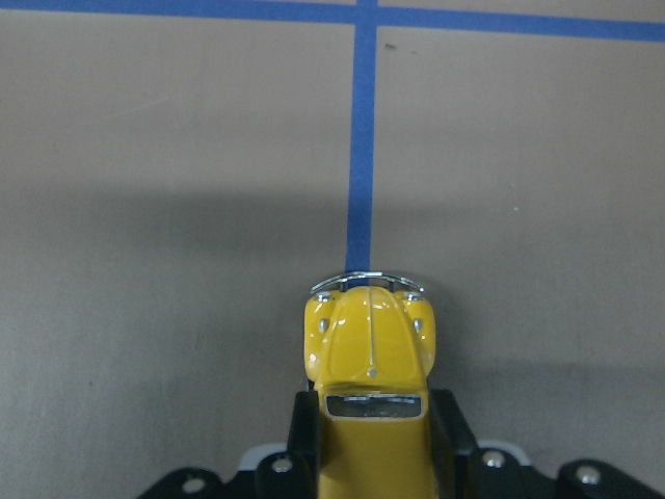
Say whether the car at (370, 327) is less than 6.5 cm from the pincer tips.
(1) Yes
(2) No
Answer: 1
